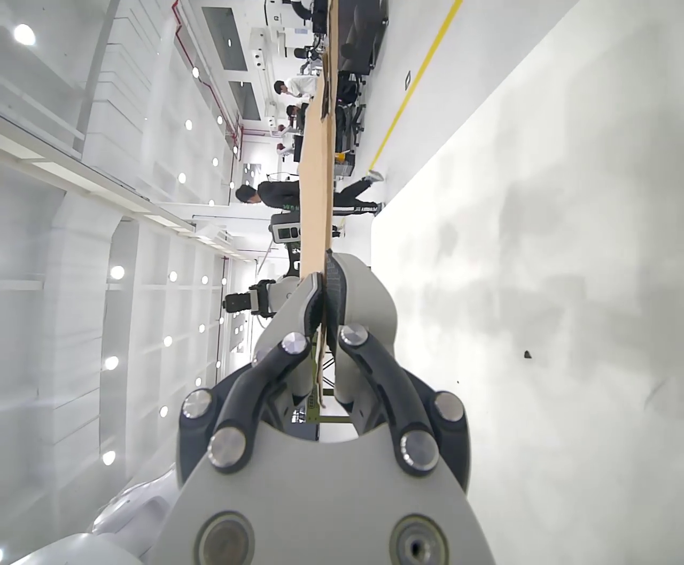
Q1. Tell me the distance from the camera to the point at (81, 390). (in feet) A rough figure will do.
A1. approximately 11 feet

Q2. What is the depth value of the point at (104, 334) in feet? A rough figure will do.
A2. approximately 13 feet

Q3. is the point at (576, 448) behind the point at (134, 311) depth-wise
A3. no

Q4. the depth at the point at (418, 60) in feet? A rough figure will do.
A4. approximately 6 feet

